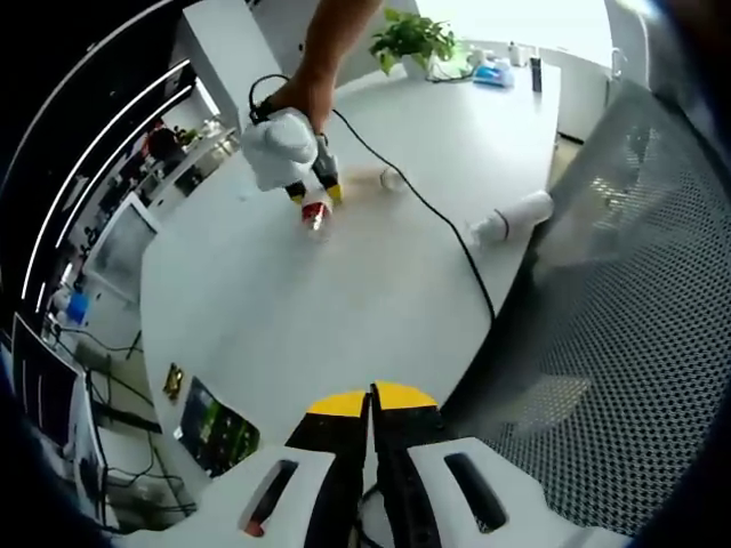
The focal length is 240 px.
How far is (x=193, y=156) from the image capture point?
1.916 m

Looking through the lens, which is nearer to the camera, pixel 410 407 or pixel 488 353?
pixel 410 407

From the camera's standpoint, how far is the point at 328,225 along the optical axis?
339 millimetres

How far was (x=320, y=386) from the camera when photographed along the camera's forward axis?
21.4 centimetres

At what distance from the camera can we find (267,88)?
211.3 cm

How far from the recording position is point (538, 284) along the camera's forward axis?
0.198 meters

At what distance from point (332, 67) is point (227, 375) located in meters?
0.385

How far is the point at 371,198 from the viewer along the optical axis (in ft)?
1.148

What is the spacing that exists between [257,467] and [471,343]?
0.632ft

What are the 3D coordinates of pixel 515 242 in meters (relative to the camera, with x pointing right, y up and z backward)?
(0.163, 0.035, -0.236)

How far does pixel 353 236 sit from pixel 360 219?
31 millimetres

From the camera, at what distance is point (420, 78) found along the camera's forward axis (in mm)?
753

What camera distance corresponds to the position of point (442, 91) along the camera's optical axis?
0.591 m

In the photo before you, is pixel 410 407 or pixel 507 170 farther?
pixel 507 170

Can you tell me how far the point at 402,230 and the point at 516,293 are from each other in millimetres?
155

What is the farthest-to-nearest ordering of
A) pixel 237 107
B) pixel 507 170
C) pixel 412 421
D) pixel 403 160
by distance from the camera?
1. pixel 237 107
2. pixel 403 160
3. pixel 507 170
4. pixel 412 421

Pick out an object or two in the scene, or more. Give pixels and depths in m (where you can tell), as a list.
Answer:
- green plant (414, 39)
- red-collared bottle (316, 215): 0.309 m
- bench (343, 308): 0.257 m
- black cable (449, 222)

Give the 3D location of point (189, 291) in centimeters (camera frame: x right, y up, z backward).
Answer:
(-36.0, -3.5, -38.3)
